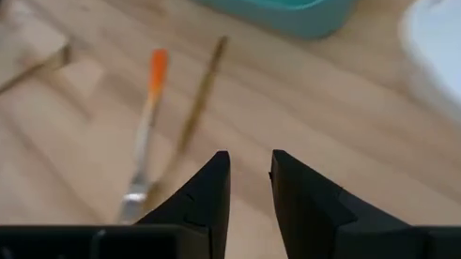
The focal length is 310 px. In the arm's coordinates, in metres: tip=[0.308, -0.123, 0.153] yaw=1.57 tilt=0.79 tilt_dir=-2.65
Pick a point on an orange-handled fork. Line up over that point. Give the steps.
Orange-handled fork: pixel (134, 198)
Spot straight below the gripper: (322, 187)
Error right in the image ≈ -0.183 m
Error up in the image ≈ -0.007 m
Image right, in the arm's axes = (cos(yaw), sin(yaw)) = (cos(1.57), sin(1.57)) = (0.001, 1.000)
Image up, in the arm's axes = (-sin(yaw), cos(yaw)) = (-1.000, 0.001)
Move = error right × image right + error up × image up = -0.183 × (0.001, 1.000) + (-0.007) × (-1.000, 0.001) = (0.007, -0.183) m
Target = tip + move = (0.308, -0.123) + (0.007, -0.183) = (0.315, -0.306) m
Length of the move = √(0.007² + (-0.183)²) = 0.183 m
Lined up already (within 0.02 m)? 0.183 ≥ 0.02, so no
